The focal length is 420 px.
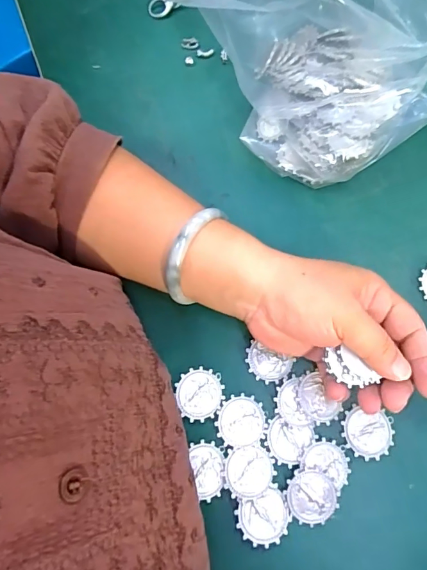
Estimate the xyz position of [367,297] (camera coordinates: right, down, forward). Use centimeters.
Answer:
(9.4, 0.4, 24.9)

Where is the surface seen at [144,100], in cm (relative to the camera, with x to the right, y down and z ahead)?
(-6.2, -17.5, 37.4)

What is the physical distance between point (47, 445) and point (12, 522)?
2.7 centimetres

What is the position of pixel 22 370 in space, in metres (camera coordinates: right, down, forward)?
(-0.081, 0.033, 0.196)

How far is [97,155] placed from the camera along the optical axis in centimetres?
28.2

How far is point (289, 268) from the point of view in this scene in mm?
247

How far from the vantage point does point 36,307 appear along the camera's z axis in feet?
0.694

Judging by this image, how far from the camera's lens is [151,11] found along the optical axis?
1.294 ft

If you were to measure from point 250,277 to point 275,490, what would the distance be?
141mm

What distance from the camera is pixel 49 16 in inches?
16.12

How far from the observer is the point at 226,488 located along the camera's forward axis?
0.291 m

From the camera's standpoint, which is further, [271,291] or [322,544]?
[322,544]

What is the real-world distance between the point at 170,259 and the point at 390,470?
199 millimetres

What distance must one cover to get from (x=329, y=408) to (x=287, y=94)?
0.783 feet

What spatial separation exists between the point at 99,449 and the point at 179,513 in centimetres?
6.3

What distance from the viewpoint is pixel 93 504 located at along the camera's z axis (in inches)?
8.05

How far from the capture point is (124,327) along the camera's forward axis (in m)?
0.249

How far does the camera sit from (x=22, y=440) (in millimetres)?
191

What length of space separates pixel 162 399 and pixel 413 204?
0.790 feet
